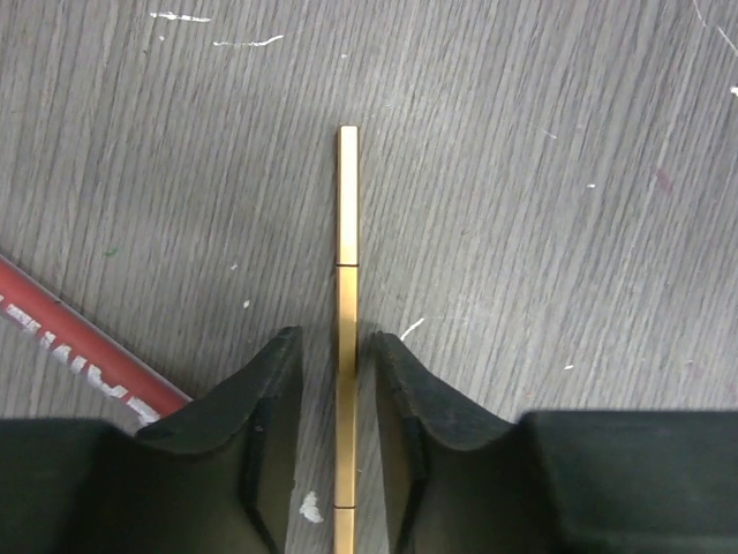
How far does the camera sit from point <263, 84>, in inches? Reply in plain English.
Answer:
The camera is separated from point <263, 84> by 5.7 in.
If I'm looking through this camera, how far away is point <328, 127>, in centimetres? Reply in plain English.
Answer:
The distance between the lens and point <328, 127> is 14.7 cm.
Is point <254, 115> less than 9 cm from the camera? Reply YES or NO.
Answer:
NO.
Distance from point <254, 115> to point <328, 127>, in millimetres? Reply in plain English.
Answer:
Measured in 3D, the distance from point <328, 127> to point <254, 115> is 22 mm.
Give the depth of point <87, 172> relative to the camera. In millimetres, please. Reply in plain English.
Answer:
From the lens, point <87, 172> is about 142 mm away.
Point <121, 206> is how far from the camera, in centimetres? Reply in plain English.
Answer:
The range from the camera to point <121, 206> is 14.3 cm.
